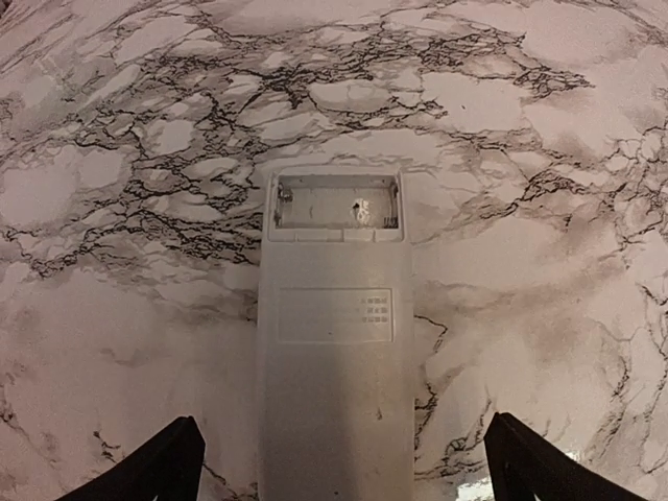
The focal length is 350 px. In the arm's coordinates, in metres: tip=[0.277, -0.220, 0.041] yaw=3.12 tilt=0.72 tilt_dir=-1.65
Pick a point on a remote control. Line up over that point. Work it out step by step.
Remote control: pixel (334, 408)
Where the gripper would land: (342, 433)
Gap right in the image ≈ -0.002 m
Gap up in the image ≈ 0.008 m
Image right, in the arm's axes = (cos(yaw), sin(yaw)) = (cos(3.12), sin(3.12)) = (-1.000, 0.022)
Image up, in the arm's axes = (-sin(yaw), cos(yaw)) = (-0.022, -1.000)
Move = gap right × image right + gap up × image up = -0.002 × (-1.000, 0.022) + 0.008 × (-0.022, -1.000) = (0.002, -0.008) m
Goal = tip + move = (0.277, -0.220) + (0.002, -0.008) = (0.279, -0.228) m
Distance to move = √(0.002² + (-0.008)²) = 0.008 m
Already lined up (within 0.02 m)? 0.008 < 0.02, so yes
